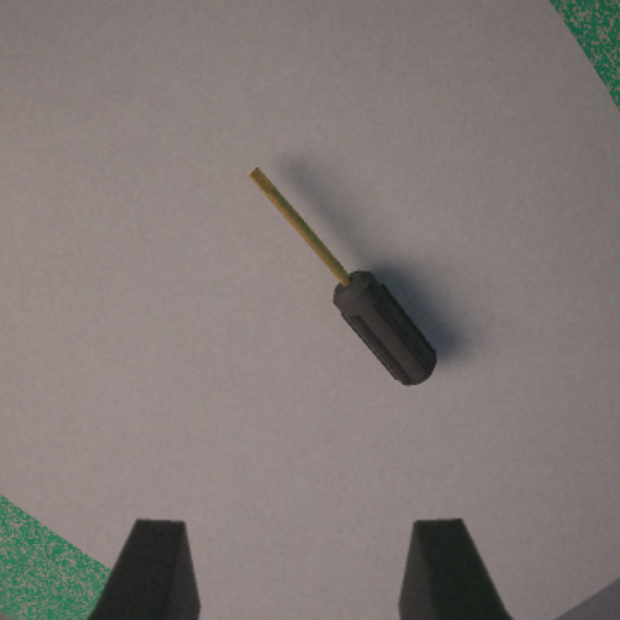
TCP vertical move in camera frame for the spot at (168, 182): up
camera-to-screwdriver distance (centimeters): 21.3
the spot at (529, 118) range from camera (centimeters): 19.7
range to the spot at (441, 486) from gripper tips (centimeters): 22.0
